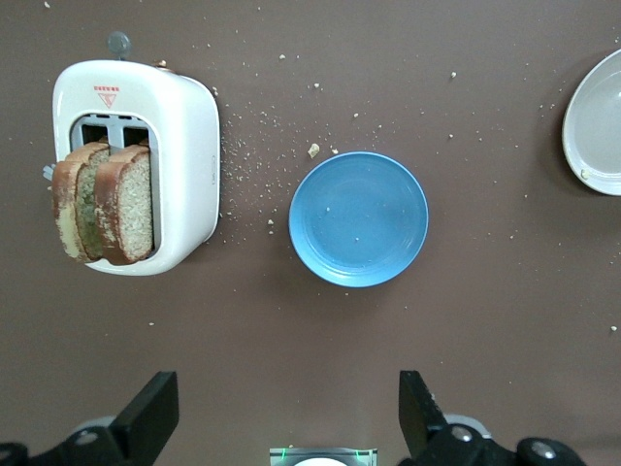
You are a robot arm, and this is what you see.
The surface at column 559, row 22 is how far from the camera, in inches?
19.1 in.
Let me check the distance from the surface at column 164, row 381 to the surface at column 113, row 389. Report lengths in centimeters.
62.2 cm.
